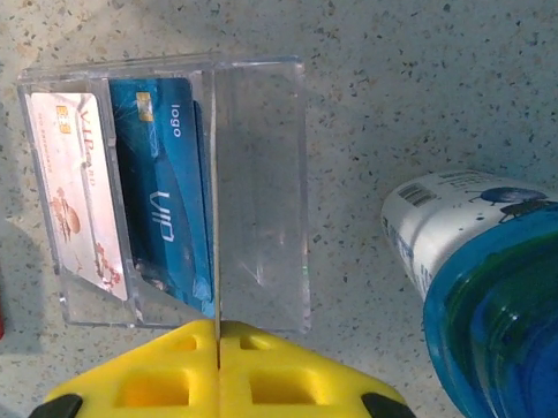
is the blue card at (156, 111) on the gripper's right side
Nope.
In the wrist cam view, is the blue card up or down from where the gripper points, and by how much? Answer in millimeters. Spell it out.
Twenty-one millimetres up.
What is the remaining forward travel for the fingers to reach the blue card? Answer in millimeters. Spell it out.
Eighty-nine millimetres.
